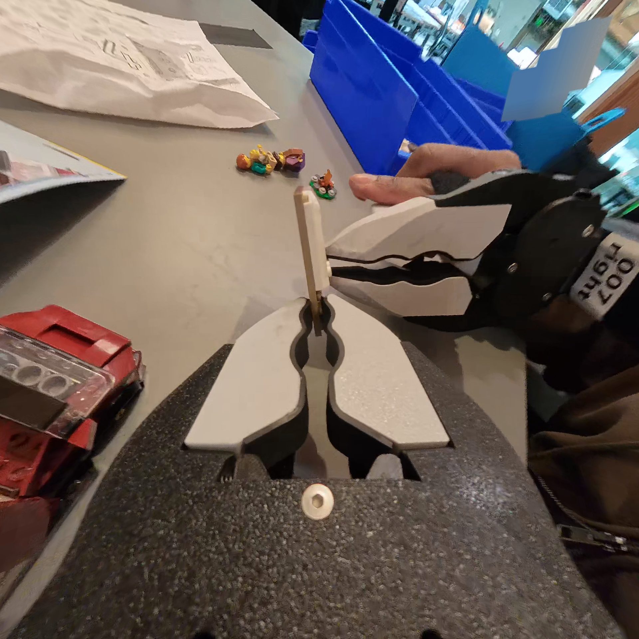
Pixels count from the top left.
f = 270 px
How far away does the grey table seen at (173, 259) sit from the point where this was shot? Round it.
0.18 metres
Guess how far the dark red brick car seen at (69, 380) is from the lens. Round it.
0.09 metres
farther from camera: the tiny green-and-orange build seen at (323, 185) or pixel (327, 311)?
the tiny green-and-orange build seen at (323, 185)
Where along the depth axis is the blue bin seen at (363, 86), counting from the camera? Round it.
0.35 metres
